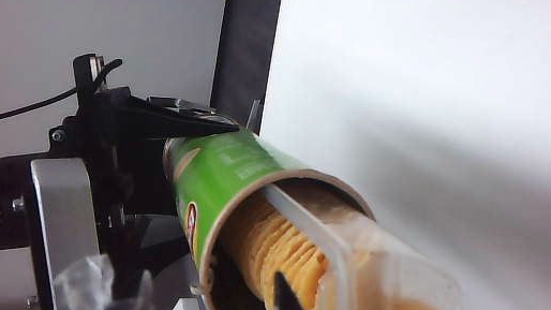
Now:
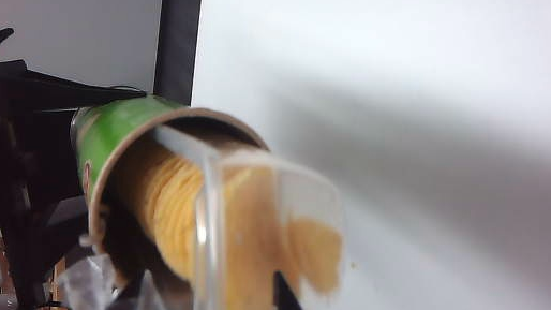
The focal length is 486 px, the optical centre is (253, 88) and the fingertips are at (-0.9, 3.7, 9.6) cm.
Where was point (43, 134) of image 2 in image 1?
[140, 157]
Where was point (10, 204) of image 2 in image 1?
[108, 222]
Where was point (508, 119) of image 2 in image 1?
out of view
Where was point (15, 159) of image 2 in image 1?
[116, 182]
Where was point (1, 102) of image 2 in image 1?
[111, 129]
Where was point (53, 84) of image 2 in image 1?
[156, 114]
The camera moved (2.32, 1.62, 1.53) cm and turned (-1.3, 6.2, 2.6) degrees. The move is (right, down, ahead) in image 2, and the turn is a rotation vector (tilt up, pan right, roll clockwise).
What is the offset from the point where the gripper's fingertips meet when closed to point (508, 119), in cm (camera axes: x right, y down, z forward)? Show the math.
Same point in image 1: out of view, so can't triangulate
Depth ≈ 20.3 cm
Right of the camera = (x - centre x) * depth / focal length = (508 - 253) * 20.3 / 486 = 10.7 cm
Down from the camera = (y - centre y) * depth / focal length = (119 - 88) * 20.3 / 486 = 1.3 cm
From the fingertips = (right, down, depth) - fingertips = (10.7, 1.3, 20.3) - (-0.9, 3.7, 9.6) = (11.6, -2.4, 10.7) cm
Between the fingers? no
